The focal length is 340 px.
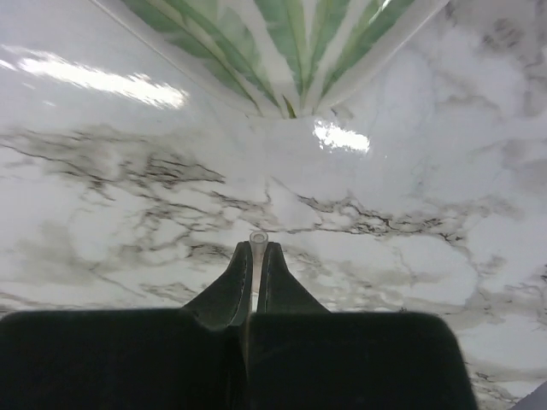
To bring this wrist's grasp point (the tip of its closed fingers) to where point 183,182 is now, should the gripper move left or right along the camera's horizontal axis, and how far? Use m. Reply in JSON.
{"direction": "left", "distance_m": 0.042}

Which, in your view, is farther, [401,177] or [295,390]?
[401,177]

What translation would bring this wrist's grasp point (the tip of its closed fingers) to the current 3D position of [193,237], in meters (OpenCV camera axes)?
(-0.042, -0.002, 0.046)

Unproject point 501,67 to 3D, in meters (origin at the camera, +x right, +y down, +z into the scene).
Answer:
(0.096, -0.060, 0.142)

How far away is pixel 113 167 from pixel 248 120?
0.244 ft

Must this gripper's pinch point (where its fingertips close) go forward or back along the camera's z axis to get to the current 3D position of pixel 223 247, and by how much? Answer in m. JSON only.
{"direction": "forward", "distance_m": 0.050}

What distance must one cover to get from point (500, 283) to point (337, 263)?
109 millimetres

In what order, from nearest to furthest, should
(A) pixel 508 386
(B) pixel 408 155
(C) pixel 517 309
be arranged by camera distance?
(B) pixel 408 155
(C) pixel 517 309
(A) pixel 508 386

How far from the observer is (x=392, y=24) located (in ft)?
0.406

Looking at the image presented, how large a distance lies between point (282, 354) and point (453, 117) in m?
0.157

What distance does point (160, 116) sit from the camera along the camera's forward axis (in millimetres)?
155

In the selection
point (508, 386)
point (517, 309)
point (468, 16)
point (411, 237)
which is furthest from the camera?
point (508, 386)

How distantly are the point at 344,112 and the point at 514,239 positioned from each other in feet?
0.431

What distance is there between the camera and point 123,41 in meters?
0.137

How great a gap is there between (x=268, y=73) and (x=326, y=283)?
5.25 inches

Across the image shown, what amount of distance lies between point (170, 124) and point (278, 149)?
5.2 cm

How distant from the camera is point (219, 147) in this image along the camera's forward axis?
0.163m

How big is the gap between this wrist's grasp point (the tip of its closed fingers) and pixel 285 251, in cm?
5.3

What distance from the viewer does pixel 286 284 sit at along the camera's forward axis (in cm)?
9.5

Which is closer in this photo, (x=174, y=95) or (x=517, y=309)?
(x=174, y=95)

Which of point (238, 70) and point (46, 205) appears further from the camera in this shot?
point (46, 205)

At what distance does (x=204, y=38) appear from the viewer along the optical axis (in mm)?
132

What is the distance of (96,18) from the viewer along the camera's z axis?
0.435ft

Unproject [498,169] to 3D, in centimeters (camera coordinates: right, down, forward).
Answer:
(11.3, -1.9, 16.9)

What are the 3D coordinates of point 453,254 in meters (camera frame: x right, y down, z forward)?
(0.107, 0.029, 0.201)

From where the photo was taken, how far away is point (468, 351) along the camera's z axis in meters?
0.255

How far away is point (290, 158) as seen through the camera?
166mm
